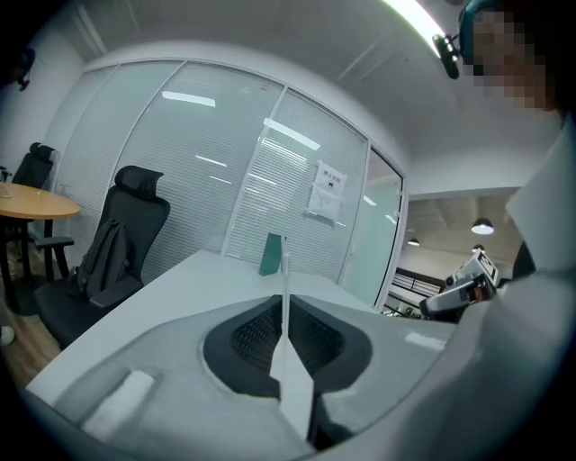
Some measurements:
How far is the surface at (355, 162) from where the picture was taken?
129 centimetres
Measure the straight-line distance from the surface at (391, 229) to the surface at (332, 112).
166 centimetres
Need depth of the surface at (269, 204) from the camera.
102 centimetres
